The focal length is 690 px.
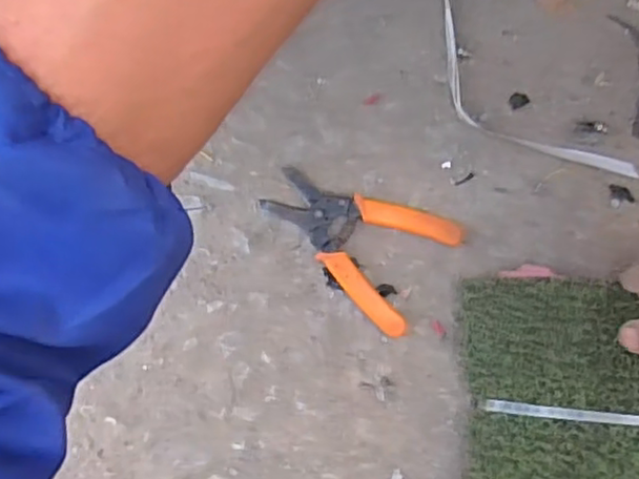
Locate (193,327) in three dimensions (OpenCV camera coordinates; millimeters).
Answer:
(-103, 72, 577)

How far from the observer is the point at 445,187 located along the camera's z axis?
571 mm

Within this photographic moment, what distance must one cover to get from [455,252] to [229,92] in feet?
1.276

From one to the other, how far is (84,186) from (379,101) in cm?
43.2

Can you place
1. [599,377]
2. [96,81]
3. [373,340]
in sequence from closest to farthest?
[96,81] → [599,377] → [373,340]

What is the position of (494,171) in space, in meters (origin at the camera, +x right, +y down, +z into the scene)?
(0.146, -0.056, 0.567)

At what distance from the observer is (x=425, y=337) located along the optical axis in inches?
21.87

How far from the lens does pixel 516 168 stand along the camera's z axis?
0.566 metres

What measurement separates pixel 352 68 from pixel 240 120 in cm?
10.5

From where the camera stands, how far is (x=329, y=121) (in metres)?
0.577

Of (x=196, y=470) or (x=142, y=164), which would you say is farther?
(x=196, y=470)

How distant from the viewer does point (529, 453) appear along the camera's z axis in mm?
501

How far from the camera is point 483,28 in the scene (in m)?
0.580

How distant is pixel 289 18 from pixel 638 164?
45.5 centimetres

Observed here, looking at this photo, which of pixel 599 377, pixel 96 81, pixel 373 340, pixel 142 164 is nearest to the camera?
pixel 96 81

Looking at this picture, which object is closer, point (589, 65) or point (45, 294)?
point (45, 294)

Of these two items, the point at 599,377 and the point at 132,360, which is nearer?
the point at 599,377

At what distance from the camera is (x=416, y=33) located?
0.580 metres

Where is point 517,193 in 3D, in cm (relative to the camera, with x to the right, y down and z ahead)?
(16.4, -3.8, 56.4)

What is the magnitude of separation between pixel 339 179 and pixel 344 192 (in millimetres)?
12

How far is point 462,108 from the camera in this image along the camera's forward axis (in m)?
0.571

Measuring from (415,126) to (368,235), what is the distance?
101 mm

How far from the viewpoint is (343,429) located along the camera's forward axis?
54.9cm
